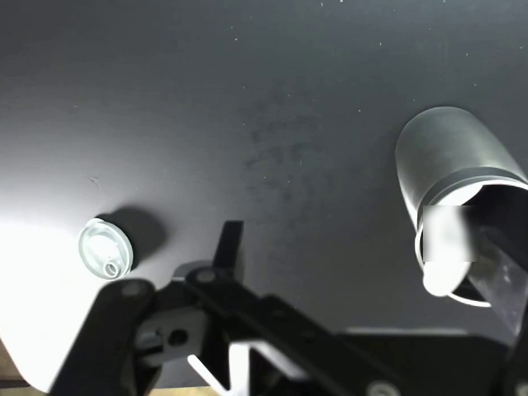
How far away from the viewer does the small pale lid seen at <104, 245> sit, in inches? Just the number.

23.6

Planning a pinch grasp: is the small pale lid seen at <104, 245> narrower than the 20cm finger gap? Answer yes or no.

Yes

